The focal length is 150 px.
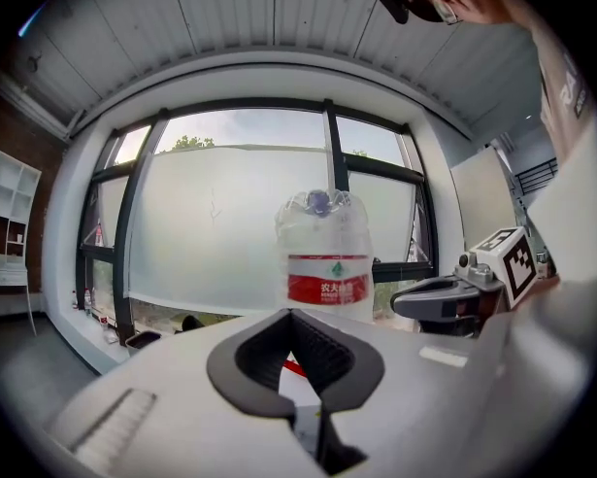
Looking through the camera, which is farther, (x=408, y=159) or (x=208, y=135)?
(x=408, y=159)

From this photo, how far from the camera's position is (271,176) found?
100.6 cm

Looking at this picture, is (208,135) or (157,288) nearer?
(157,288)

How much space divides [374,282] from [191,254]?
1.289 m

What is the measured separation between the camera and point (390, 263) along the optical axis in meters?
0.960

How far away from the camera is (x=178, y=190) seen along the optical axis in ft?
2.984

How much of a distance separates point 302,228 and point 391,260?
3.746ft

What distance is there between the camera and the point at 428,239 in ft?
3.499

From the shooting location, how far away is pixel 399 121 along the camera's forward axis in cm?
122.3

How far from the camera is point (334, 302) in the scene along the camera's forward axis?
268mm

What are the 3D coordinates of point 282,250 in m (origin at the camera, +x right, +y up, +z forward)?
(-0.034, -0.025, 0.320)

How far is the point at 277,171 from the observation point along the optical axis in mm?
1016

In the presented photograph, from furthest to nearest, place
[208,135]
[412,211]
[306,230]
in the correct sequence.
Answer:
[412,211]
[208,135]
[306,230]

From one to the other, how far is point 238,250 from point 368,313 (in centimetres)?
83.8

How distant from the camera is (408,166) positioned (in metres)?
1.235

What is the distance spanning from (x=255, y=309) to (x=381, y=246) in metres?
1.063

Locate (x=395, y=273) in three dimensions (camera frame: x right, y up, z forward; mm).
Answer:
(708, -249, 952)

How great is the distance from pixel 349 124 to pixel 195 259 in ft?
5.825

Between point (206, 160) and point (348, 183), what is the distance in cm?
110.0

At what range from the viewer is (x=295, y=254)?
11.73 inches

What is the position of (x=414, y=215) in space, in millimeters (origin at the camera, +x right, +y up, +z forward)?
(1137, 232, 1221)

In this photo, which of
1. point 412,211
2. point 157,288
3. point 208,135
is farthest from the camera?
point 412,211

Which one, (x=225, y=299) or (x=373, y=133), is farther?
(x=373, y=133)
